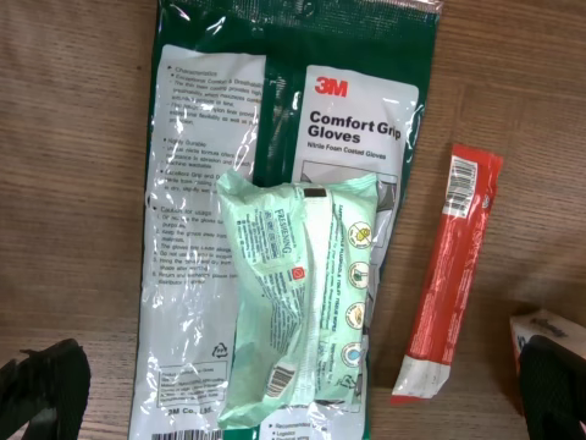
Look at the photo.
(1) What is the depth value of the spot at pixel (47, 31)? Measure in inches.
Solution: Estimated at 7.9 inches.
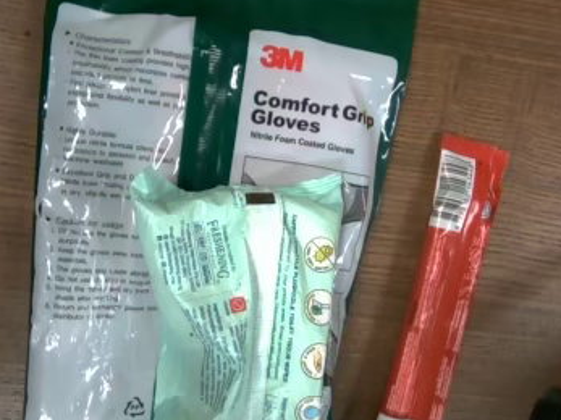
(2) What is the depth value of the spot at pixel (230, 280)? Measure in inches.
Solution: Estimated at 6.9 inches.
